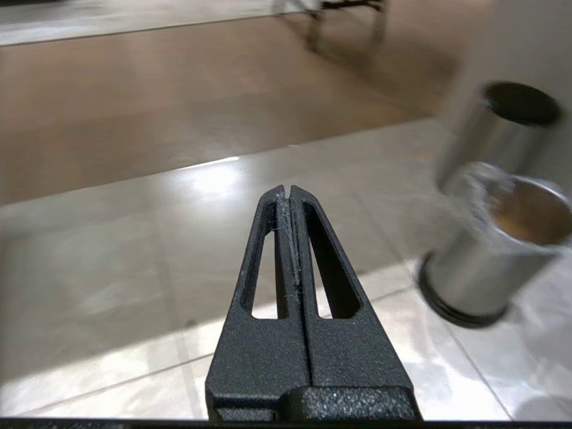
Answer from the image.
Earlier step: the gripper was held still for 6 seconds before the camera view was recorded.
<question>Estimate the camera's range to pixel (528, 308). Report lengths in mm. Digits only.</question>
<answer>1042</answer>
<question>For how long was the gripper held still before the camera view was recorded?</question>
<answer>6 seconds</answer>
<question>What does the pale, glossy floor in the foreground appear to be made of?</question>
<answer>It appears to be made of polished tile.</answer>
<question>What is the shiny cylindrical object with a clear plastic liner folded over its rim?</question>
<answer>It is a trash bin.</answer>
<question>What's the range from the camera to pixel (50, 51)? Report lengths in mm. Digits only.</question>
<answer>1732</answer>
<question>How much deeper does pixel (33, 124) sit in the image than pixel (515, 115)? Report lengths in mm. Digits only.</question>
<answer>308</answer>
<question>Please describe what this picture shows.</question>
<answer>A closed black gripper is held above a glossy tiled floor, with two cylindrical metallic bins standing to the right and a brown floor area beyond.</answer>
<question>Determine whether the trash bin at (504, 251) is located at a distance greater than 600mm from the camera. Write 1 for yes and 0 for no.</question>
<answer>1</answer>
